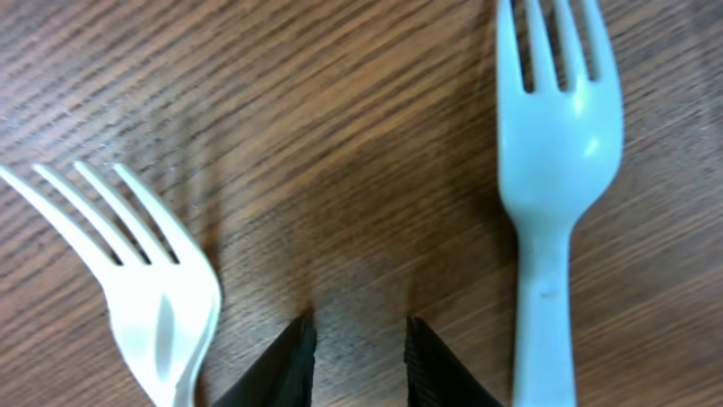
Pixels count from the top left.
Are my finger tips less than 6 cm off from the white fork at <162, 292>? Reply YES or NO. YES
